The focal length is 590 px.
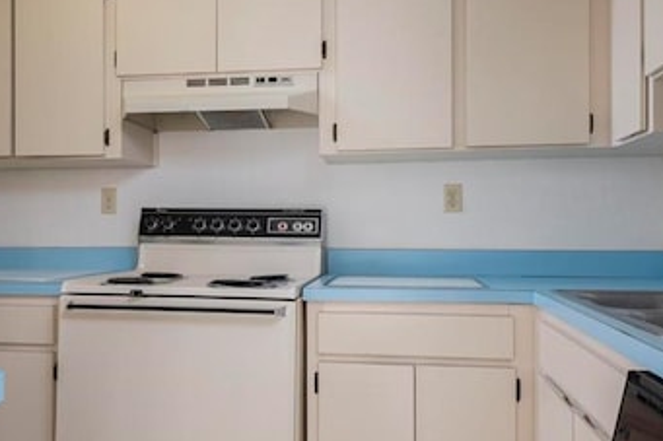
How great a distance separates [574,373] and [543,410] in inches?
15.0

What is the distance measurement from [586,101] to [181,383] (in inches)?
64.6

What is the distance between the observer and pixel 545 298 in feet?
5.70

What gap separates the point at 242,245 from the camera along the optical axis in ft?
7.69

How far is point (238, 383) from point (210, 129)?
3.68ft

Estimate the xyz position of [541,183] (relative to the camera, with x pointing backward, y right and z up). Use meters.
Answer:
(-2.39, 0.81, 0.14)

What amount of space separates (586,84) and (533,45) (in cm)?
22

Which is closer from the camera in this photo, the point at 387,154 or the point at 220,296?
the point at 220,296

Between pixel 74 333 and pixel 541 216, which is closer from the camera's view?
pixel 74 333

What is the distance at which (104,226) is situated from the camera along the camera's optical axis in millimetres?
2541

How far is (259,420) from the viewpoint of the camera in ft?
5.99

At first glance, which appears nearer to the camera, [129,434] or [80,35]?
[129,434]

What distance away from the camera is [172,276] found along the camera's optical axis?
7.20 feet

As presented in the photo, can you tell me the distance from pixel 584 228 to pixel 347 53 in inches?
44.8

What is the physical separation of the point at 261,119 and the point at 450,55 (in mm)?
759

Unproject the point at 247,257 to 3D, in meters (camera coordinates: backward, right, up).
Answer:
(-2.33, -0.34, -0.15)

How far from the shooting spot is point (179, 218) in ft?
7.87

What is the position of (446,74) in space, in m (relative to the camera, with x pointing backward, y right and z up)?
(-2.13, 0.40, 0.52)

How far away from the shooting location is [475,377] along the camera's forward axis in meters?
1.88

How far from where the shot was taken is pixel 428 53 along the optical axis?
7.01ft

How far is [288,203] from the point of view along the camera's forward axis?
2.46m
